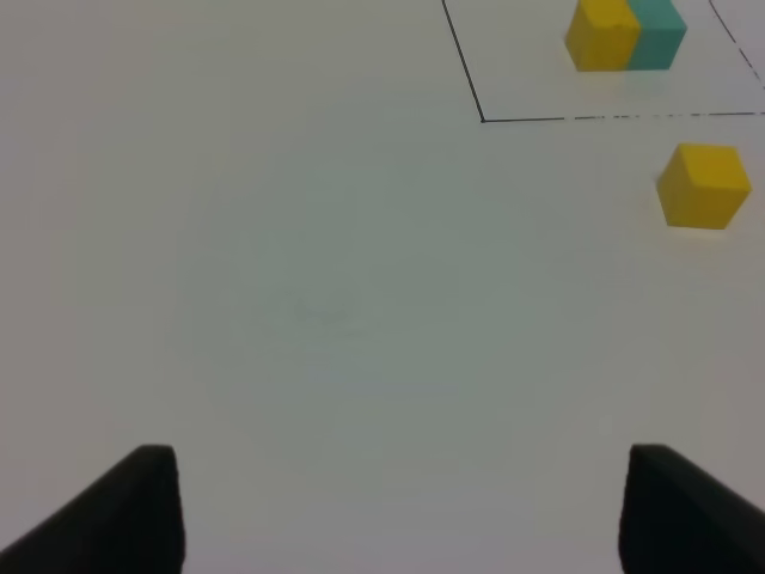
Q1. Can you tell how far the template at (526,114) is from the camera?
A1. I'd estimate 0.555 m.

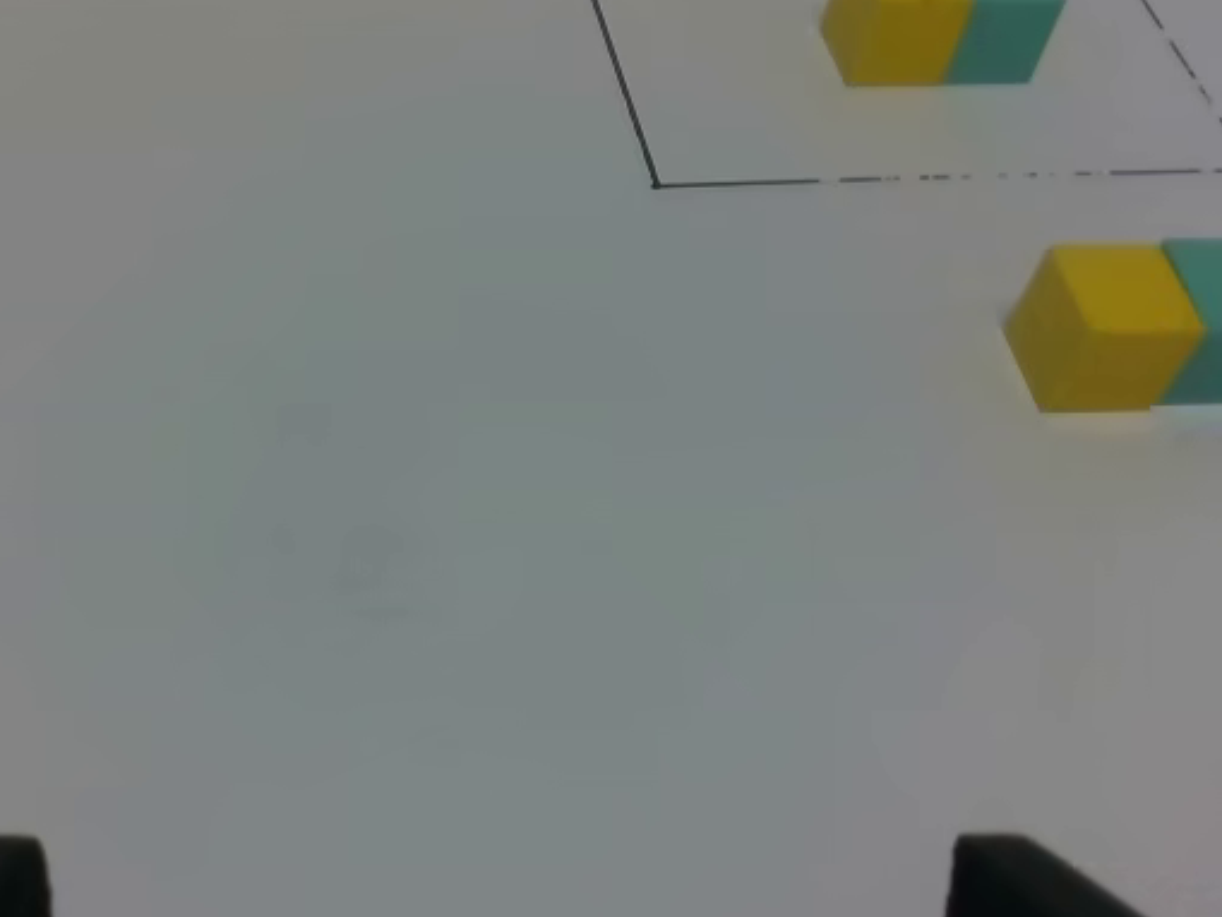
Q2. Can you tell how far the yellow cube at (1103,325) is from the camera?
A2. I'd estimate 0.467 m.

